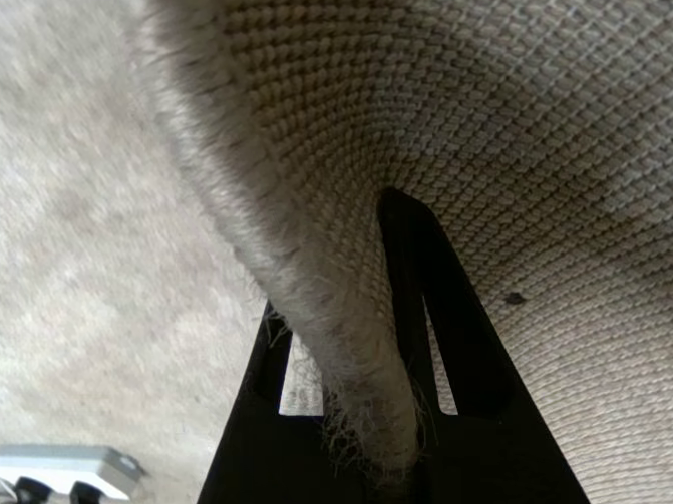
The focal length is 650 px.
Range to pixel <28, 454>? 26 in.
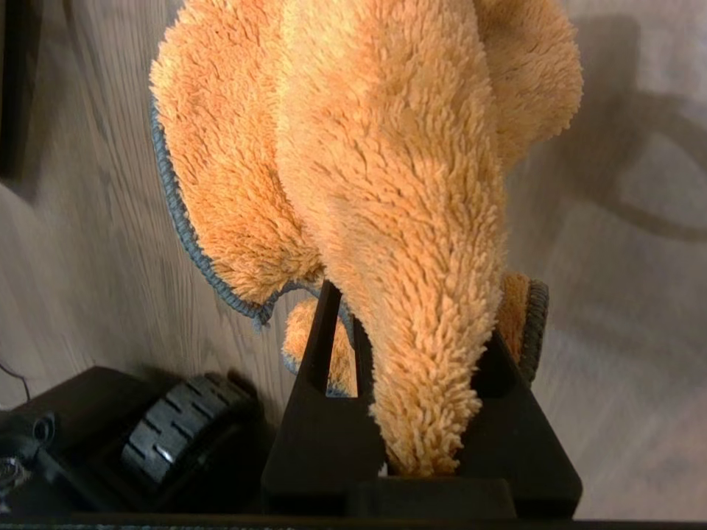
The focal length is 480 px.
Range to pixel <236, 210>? 4 in.
